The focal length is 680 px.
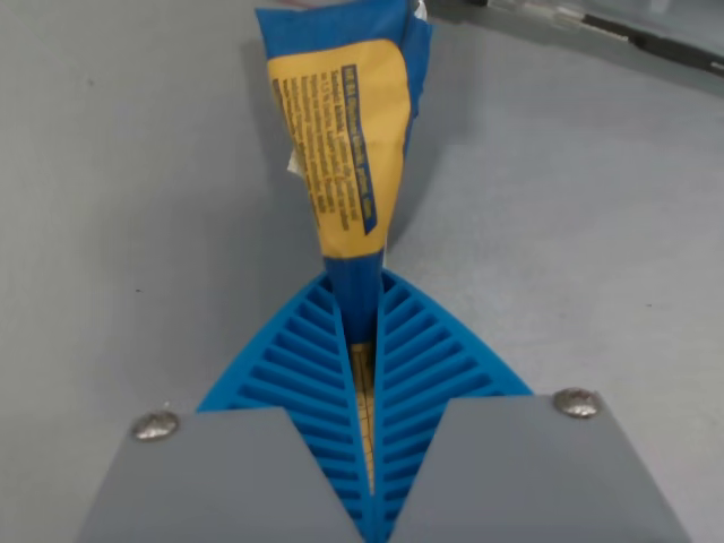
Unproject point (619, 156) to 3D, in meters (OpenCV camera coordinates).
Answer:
(0.075, -0.036, 0.202)

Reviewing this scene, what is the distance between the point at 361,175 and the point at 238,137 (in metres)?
0.084

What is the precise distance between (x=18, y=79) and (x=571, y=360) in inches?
7.50

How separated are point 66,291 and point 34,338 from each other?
0.071ft

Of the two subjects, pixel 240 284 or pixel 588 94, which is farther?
pixel 240 284

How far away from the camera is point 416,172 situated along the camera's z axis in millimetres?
203

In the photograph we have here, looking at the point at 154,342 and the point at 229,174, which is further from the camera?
the point at 154,342

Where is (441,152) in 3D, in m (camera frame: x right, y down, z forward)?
(0.023, -0.037, 0.201)

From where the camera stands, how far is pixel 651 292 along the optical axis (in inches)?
8.76

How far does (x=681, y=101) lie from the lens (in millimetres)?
195

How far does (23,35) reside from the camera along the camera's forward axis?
185 mm

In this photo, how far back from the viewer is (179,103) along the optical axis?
0.193 m

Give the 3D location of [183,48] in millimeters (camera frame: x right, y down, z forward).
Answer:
(-49, -63, 187)

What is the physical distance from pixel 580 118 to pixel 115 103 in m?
0.132

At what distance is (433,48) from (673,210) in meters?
0.089

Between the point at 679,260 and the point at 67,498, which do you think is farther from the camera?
the point at 67,498

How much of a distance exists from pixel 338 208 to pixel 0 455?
0.187 metres

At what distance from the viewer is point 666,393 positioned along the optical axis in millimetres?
240

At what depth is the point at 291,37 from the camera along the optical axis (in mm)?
119

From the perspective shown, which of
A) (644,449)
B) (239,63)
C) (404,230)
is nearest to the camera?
(239,63)

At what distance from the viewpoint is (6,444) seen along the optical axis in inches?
9.55

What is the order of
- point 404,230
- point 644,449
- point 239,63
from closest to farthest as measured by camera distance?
point 239,63 < point 404,230 < point 644,449

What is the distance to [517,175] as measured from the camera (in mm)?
204
